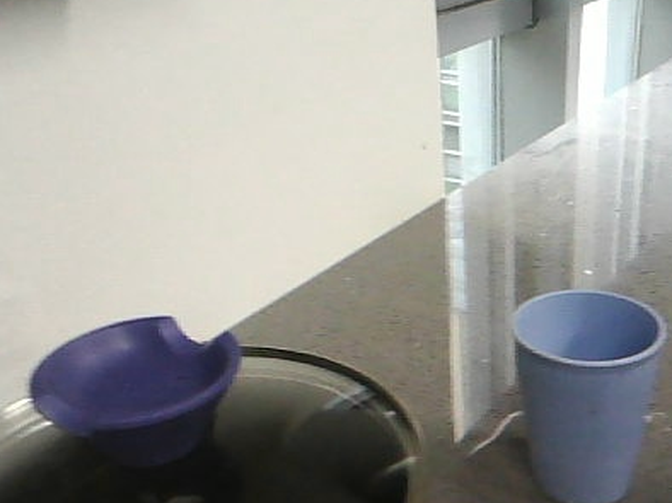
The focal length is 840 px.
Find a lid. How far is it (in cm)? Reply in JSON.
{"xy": [304, 471], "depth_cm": 27.7}
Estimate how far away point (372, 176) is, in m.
0.798
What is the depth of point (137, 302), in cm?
58.0
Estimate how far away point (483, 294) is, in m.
0.705
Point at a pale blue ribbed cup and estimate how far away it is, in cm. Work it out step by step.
Location: (589, 346)
Edges: (522, 398), (652, 398)
Apparent span = 652 - 522 = 130 px
Real span ≈ 6.9 cm
Distance from the camera = focal length * real span / apparent span = 840 * 6.9 / 130 = 44.6 cm
